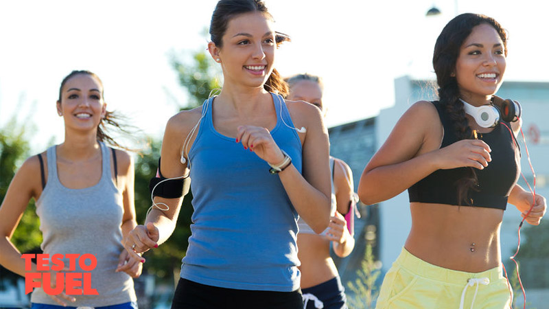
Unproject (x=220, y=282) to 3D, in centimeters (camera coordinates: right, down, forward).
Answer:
(-22, 53, 299)

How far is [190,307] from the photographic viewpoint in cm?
302

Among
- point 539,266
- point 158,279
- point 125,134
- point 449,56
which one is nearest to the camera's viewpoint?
point 449,56

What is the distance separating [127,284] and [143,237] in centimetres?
179

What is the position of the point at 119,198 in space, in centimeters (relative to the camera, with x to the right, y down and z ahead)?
(-104, 29, 485)

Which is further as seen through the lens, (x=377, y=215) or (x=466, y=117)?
(x=377, y=215)

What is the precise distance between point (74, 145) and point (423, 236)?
2685 mm

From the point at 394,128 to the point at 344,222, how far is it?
55.7 inches

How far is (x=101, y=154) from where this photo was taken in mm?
5047

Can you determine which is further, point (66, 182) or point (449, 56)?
point (66, 182)

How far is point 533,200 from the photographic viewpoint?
3.82 m

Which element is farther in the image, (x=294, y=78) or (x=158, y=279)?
(x=158, y=279)

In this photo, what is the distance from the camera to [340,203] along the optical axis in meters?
5.13

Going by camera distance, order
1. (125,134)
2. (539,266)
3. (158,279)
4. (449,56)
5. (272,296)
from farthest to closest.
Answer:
1. (158,279)
2. (539,266)
3. (125,134)
4. (449,56)
5. (272,296)

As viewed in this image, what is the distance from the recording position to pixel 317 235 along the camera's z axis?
4.89 meters

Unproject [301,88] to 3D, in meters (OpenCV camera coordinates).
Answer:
(0.19, -0.46, 5.06)

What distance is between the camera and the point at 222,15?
10.6 ft

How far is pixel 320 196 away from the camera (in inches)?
117

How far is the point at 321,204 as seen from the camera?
2982 millimetres

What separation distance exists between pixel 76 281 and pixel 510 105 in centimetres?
278

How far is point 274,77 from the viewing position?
3623 millimetres

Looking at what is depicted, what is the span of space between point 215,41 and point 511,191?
1816 mm

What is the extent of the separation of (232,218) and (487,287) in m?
1.24
